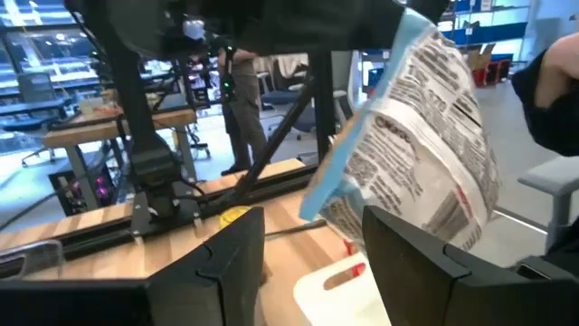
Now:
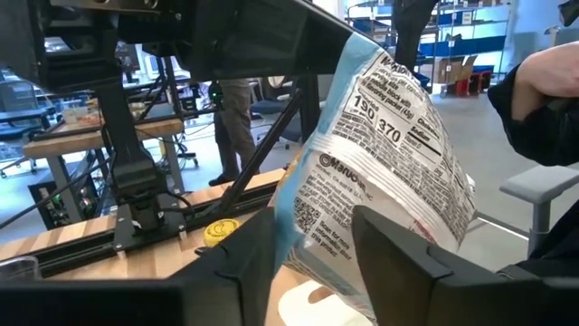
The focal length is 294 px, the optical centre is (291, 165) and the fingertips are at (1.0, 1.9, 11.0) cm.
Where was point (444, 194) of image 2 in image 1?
[482, 164]
